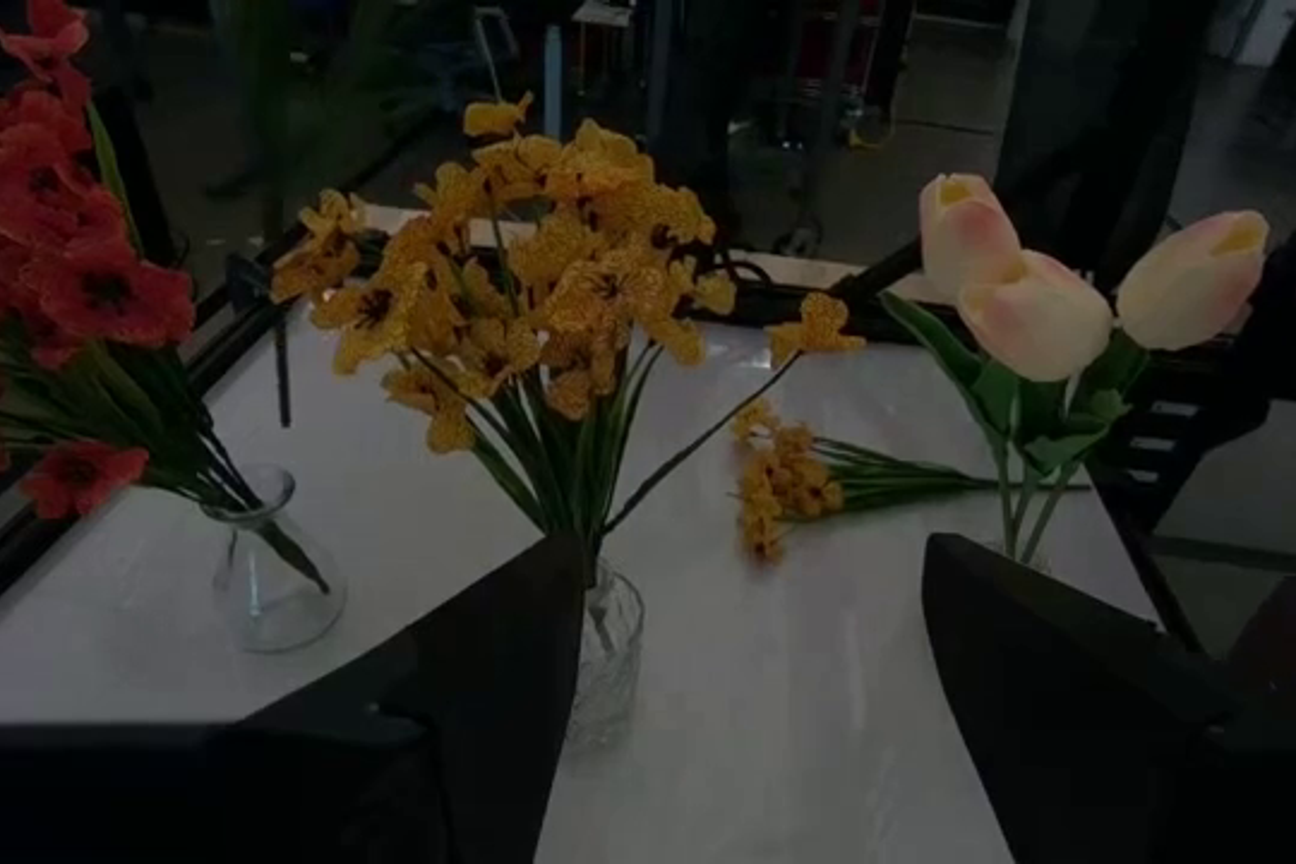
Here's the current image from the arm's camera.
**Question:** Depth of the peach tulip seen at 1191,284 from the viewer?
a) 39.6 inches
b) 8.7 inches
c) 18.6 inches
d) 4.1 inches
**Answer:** b

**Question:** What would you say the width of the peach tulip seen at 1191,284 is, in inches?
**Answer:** 1.2 inches

